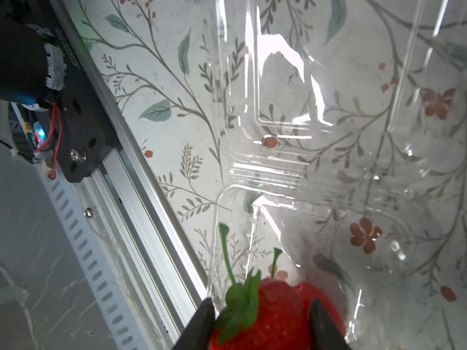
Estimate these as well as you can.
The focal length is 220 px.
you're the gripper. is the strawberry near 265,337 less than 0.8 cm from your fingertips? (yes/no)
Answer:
no
